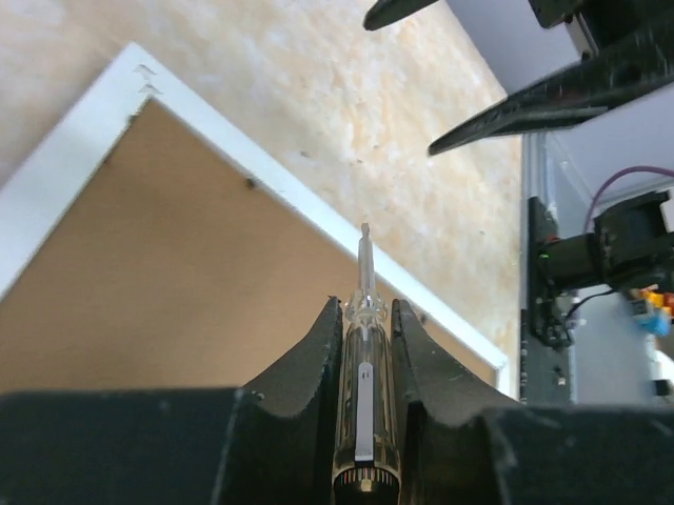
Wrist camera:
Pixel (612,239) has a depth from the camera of 17.8 inches.
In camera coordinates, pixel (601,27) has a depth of 7.3 inches.
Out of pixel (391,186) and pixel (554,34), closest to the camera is pixel (391,186).
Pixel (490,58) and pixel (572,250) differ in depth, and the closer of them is pixel (572,250).
